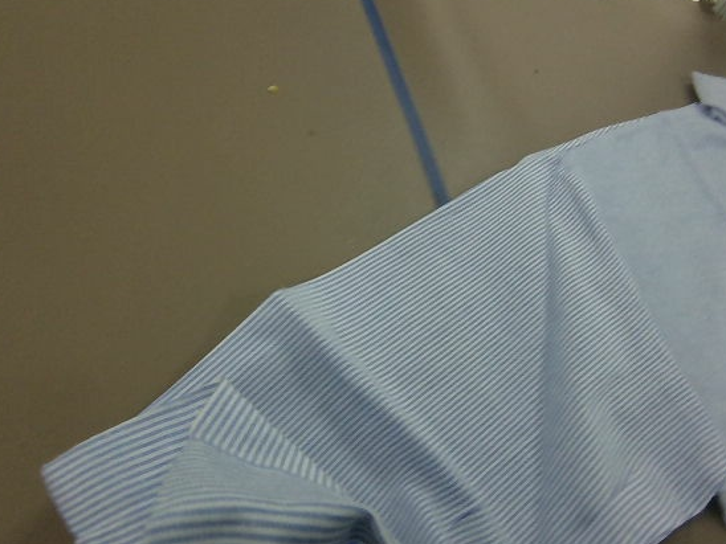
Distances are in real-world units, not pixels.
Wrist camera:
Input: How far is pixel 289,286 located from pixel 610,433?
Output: It's about 176 mm.
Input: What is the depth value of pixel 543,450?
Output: 291 mm from the camera.
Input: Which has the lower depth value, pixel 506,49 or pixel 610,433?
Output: Pixel 610,433 is the nearer one.
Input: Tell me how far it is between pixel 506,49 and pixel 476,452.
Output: Somewhere around 326 mm.
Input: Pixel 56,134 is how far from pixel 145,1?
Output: About 130 mm.
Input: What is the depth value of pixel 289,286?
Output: That's 307 mm.
